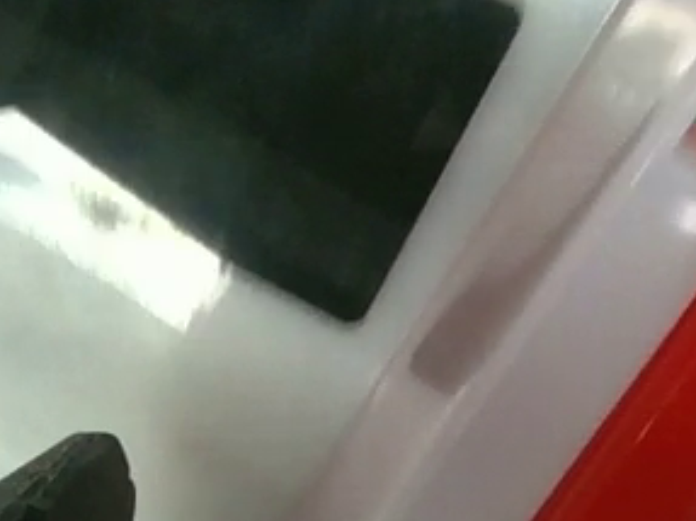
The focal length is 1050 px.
Would the spot at 110,512 be more than 60 mm from the camera in this shot?
yes

Would the spot at 294,241 be more than 100 mm from the camera in this shot?
yes

Would the spot at 98,507 be more than 300 mm from the camera in this shot?
no

Would the spot at 27,98 be more than 300 mm from the camera in this shot?
no

Would the spot at 391,272 be more than 70 mm from the camera in this shot?
yes

